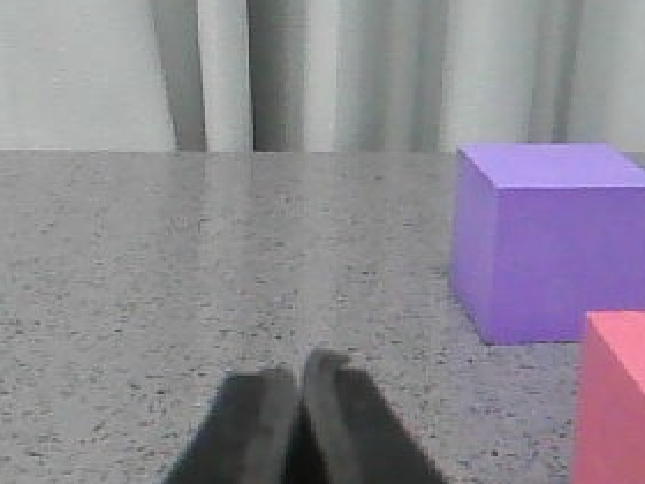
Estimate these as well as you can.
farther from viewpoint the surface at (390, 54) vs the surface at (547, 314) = the surface at (390, 54)
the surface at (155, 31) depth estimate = 0.648 meters
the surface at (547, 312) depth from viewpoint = 0.412 meters
